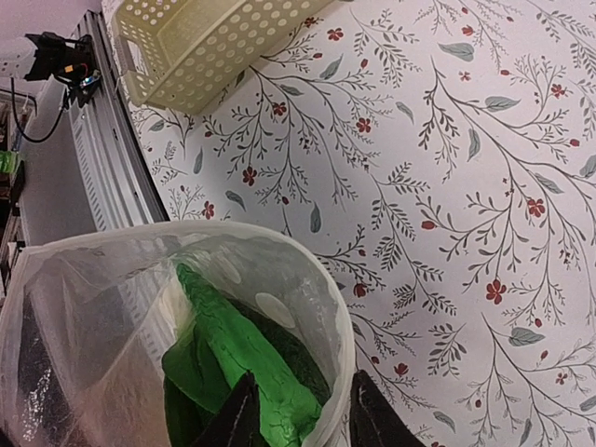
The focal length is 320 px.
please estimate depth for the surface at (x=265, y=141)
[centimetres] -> I'd say 30.7 cm.
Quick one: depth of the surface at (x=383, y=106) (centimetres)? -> Roughly 25.9 cm from the viewpoint.
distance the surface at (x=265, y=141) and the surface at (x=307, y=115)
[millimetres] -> Around 49 mm, point to point.
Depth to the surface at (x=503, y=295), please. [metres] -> The camera is 0.215 m from the surface at (x=503, y=295).
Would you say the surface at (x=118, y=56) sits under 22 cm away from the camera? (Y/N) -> N
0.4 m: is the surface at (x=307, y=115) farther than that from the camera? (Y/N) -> N
